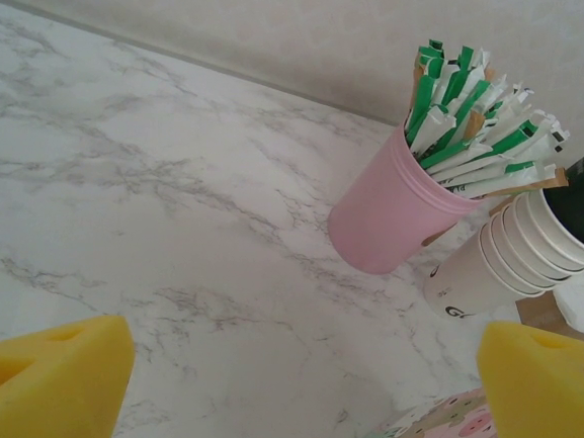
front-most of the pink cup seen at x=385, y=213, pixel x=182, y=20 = pink cup seen at x=385, y=213
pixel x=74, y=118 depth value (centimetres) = 42
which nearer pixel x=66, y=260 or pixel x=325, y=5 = pixel x=66, y=260
